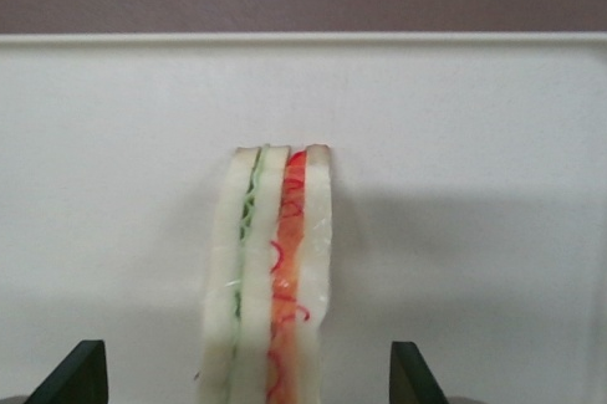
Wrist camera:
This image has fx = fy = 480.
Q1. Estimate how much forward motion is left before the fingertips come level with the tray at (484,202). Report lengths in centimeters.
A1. The tray at (484,202) is 7.9 centimeters ahead.

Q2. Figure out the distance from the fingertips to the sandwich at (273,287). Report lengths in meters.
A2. About 0.029 meters straight-line.

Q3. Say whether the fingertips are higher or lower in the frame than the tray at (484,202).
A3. In the frame, the fingertips appear lower than the tray at (484,202).

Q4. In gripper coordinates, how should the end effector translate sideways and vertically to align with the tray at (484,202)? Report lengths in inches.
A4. It's 4.3 inches right and 1.4 inches up in the gripper's frame.

